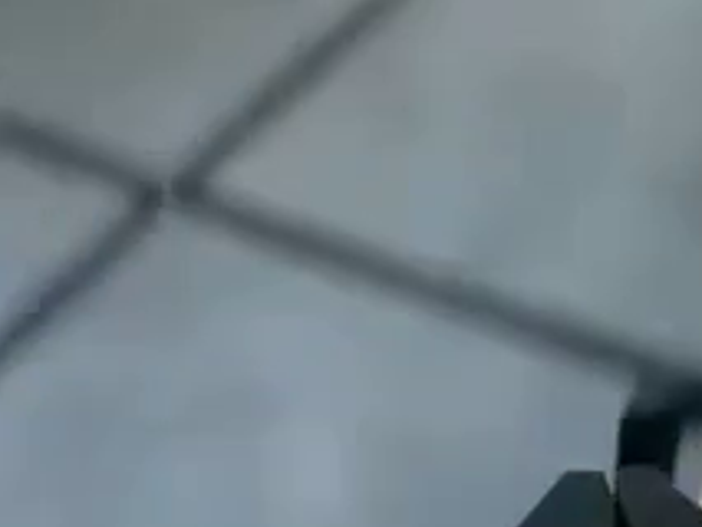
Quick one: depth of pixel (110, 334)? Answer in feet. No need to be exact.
6
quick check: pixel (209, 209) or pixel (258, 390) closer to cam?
pixel (258, 390)
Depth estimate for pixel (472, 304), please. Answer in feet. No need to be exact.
6
